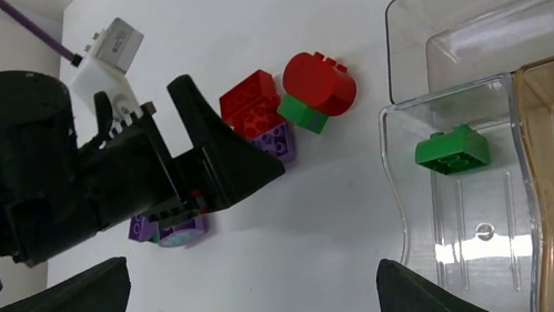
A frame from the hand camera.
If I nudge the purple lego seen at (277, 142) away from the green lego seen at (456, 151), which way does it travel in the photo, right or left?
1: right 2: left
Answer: 2
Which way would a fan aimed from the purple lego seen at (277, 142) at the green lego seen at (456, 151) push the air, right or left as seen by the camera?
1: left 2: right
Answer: 2
